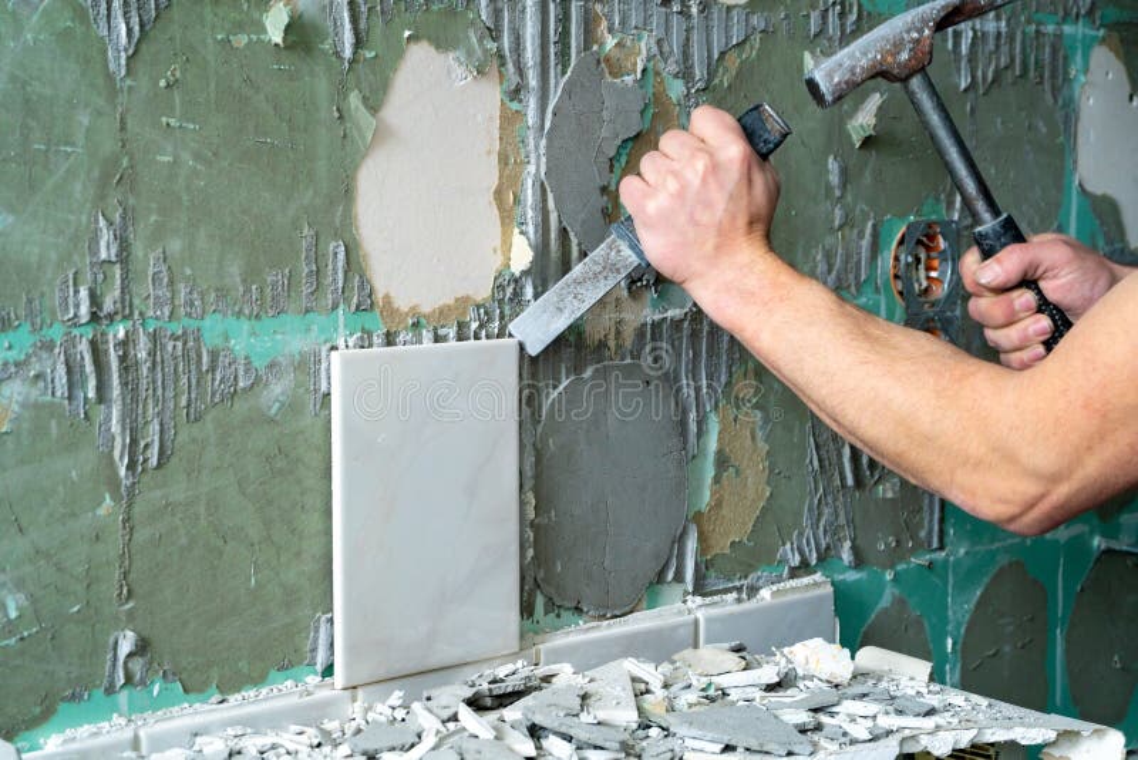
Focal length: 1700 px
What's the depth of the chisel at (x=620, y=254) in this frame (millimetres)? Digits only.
1143
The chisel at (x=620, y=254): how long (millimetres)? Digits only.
230
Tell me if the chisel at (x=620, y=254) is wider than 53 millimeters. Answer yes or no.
no
